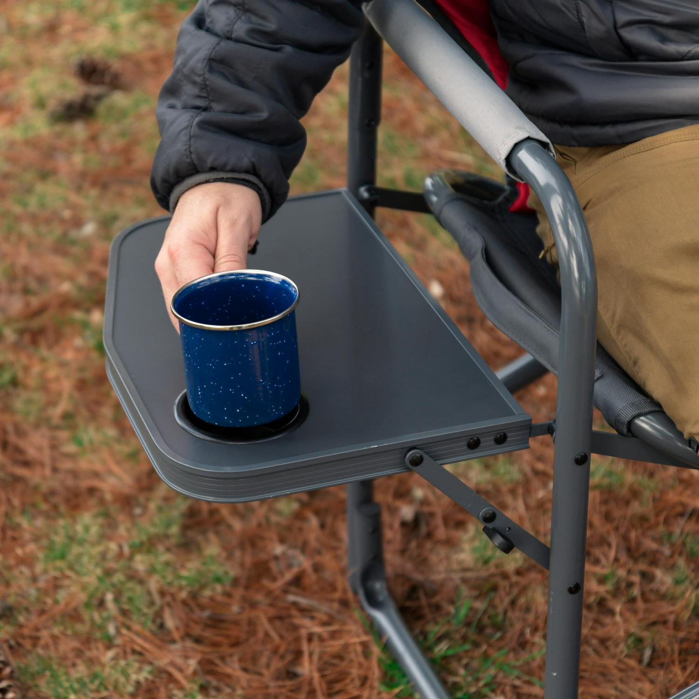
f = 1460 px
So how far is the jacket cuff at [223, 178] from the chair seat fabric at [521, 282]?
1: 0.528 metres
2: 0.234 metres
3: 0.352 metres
2
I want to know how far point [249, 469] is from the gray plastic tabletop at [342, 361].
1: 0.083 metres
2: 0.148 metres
2
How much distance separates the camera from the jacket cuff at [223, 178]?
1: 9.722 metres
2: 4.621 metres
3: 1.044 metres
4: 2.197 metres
3
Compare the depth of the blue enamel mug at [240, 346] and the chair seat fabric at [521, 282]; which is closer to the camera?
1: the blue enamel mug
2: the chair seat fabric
1
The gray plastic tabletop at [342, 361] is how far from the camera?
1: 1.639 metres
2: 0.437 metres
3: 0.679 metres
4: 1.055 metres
4
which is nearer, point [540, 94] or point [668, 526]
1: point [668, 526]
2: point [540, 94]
2
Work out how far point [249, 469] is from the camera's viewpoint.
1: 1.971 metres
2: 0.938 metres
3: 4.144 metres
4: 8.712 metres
2
